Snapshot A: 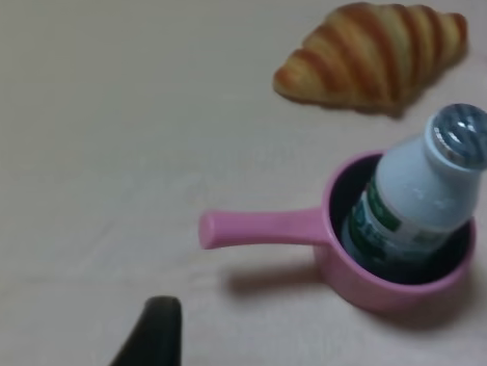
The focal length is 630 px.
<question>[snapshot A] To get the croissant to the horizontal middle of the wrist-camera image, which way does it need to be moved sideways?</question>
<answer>left</answer>
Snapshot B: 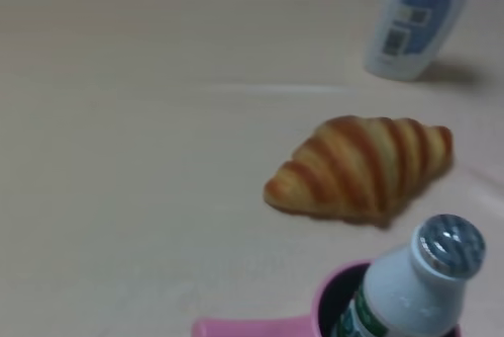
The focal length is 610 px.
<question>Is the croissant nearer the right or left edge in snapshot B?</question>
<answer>right</answer>
